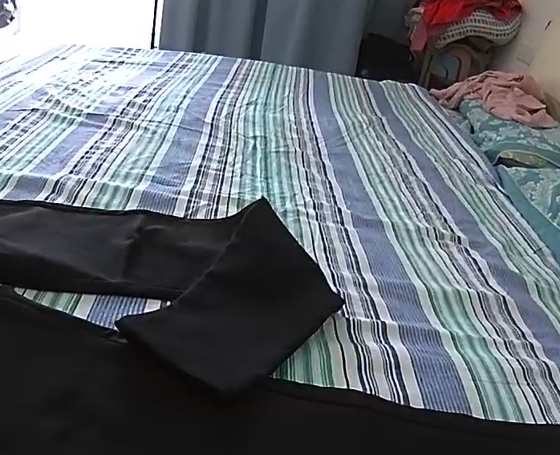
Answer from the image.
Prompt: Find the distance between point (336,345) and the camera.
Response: 47.9 centimeters.

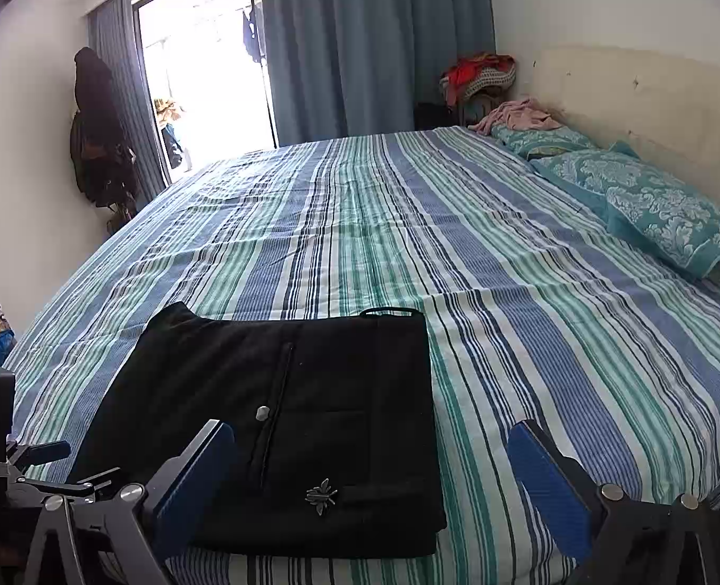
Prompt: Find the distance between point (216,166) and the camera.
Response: 152.9 centimeters.

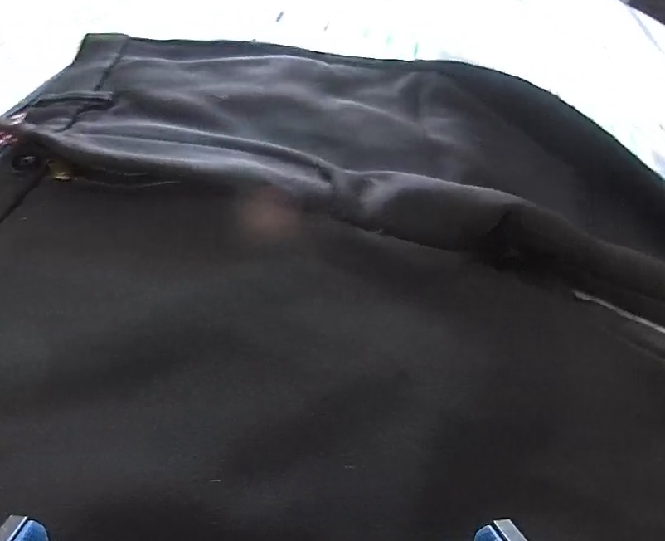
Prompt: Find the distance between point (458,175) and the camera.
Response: 25.8 centimeters.

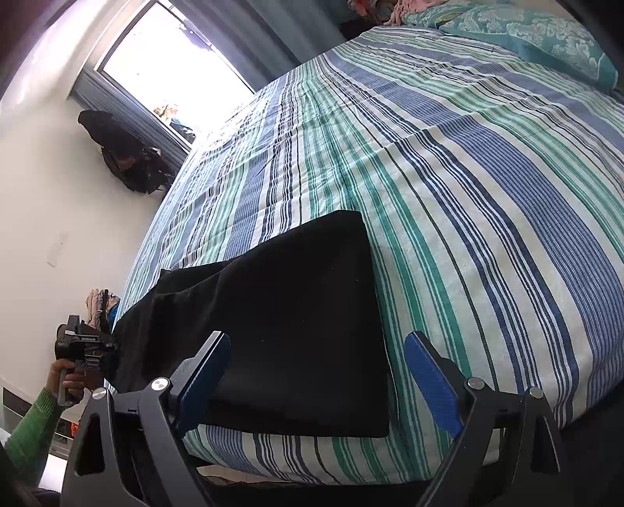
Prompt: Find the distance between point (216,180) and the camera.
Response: 56.7 centimeters.

